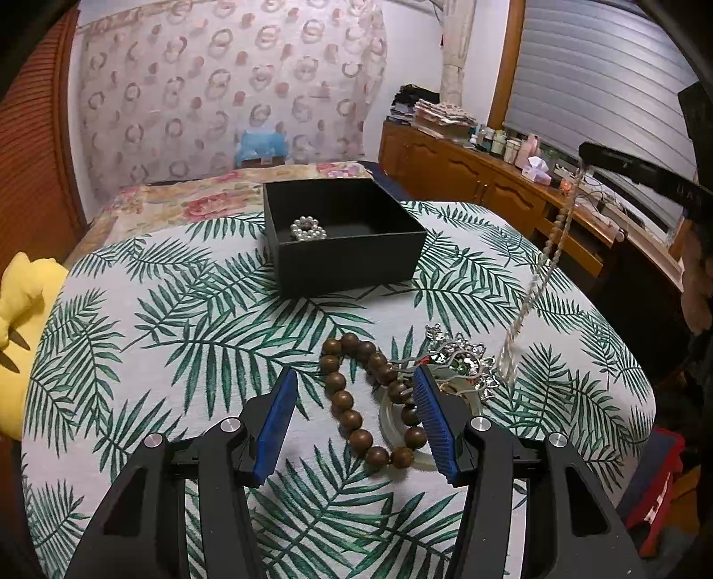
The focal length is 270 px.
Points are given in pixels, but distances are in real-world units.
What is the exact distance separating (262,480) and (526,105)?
6.975 ft

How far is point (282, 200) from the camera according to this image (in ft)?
0.909

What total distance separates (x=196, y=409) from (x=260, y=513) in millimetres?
77

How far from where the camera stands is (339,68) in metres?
1.435

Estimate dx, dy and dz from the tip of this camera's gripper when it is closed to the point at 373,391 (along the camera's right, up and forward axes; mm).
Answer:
(12, -24, 46)

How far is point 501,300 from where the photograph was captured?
266 millimetres

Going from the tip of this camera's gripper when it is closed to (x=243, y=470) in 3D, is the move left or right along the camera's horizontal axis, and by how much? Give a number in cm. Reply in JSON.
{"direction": "left", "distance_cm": 3.1}

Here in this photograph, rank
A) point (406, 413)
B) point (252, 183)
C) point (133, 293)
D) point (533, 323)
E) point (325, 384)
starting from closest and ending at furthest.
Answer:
point (406, 413) < point (325, 384) < point (133, 293) < point (533, 323) < point (252, 183)

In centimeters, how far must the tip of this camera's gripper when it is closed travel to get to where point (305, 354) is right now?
7.0

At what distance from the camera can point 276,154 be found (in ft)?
5.507

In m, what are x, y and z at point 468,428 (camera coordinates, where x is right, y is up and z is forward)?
(0.034, -0.038, 0.073)

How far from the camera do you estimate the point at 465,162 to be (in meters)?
1.345

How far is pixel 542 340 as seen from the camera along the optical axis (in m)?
0.232

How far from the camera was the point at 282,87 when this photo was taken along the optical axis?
4.711ft

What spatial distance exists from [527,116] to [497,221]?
5.337 ft

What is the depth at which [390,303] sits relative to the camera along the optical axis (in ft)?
0.783

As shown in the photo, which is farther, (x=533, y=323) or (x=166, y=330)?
(x=533, y=323)

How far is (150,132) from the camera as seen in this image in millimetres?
1192

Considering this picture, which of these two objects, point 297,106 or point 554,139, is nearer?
point 554,139

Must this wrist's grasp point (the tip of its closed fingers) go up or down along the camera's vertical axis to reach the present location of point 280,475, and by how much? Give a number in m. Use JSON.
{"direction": "down", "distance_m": 0.062}

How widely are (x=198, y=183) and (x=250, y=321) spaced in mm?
1250

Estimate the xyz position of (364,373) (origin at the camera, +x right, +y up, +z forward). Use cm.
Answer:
(0.5, -4.9, 18.6)

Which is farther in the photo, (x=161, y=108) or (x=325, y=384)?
(x=161, y=108)

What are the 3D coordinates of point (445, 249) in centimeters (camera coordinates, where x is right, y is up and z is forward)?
(10.9, 6.6, 31.9)

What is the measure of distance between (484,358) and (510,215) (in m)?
1.282

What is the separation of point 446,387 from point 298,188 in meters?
0.244

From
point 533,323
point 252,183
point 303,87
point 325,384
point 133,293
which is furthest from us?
point 303,87
